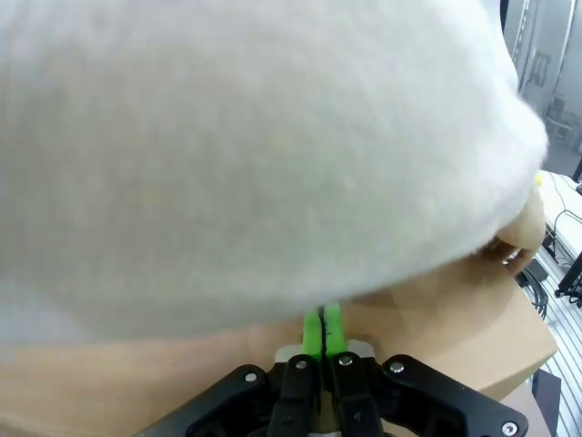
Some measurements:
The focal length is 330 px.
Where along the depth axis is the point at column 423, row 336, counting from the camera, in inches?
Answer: In this image, the depth of the point at column 423, row 336 is roughly 6.4 inches.
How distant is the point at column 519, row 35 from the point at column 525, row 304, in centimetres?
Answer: Straight-line distance, the point at column 525, row 304 to the point at column 519, row 35: 343.3 centimetres.
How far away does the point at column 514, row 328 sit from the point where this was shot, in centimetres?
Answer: The range from the camera to the point at column 514, row 328 is 17.3 centimetres.
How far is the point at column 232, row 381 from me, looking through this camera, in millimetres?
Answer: The camera sees the point at column 232, row 381 at a depth of 95 millimetres.
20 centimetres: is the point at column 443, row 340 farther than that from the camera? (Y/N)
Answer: N
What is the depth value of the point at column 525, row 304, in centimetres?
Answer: The estimated depth of the point at column 525, row 304 from the camera is 19.0 centimetres.
